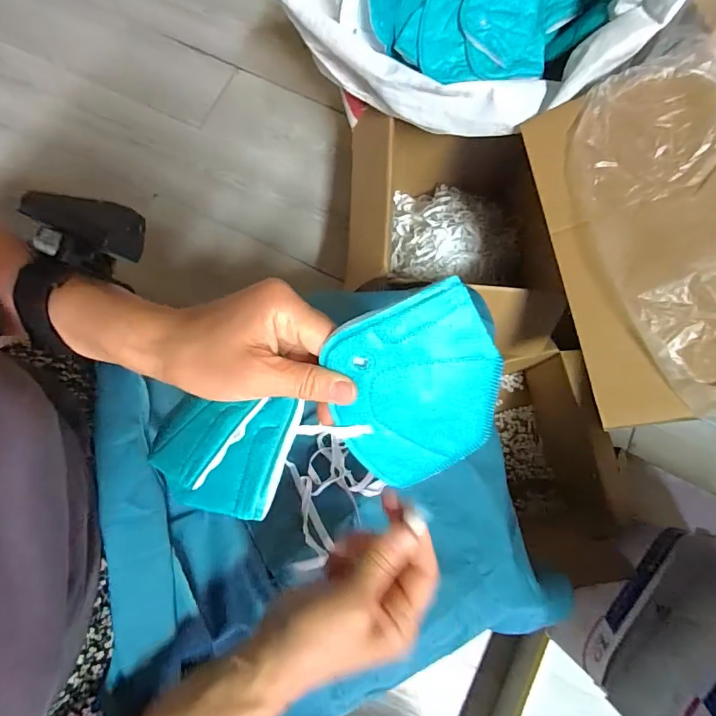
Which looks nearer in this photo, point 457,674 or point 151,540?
point 151,540

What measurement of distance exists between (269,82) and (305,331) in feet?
3.576

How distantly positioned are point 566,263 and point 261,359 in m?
0.420

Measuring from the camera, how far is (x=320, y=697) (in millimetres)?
382

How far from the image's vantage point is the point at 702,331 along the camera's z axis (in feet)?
1.482

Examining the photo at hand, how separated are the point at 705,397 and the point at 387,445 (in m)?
0.361

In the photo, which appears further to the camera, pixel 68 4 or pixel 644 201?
pixel 68 4

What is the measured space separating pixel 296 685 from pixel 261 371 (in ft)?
0.609

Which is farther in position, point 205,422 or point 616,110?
point 616,110

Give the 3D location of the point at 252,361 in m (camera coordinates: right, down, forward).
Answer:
(-0.059, 0.002, 0.246)

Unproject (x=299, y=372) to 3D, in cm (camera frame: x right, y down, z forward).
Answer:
(-3.4, 0.8, 25.6)

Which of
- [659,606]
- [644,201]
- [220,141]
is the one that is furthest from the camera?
[220,141]

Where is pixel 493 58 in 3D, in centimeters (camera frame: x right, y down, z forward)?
(18.7, -41.5, 61.5)

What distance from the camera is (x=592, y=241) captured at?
0.510 metres

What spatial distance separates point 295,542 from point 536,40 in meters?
0.694

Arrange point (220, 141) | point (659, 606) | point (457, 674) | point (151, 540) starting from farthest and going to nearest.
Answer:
point (220, 141) > point (457, 674) > point (659, 606) > point (151, 540)

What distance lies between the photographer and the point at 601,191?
51.1 centimetres

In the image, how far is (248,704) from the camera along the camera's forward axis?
25.6 cm

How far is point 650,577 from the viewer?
61.8cm

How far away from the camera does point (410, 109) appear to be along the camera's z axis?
2.082 ft

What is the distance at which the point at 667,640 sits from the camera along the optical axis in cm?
55.6

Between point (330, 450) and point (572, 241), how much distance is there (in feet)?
1.216

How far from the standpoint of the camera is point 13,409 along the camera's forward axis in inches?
8.84
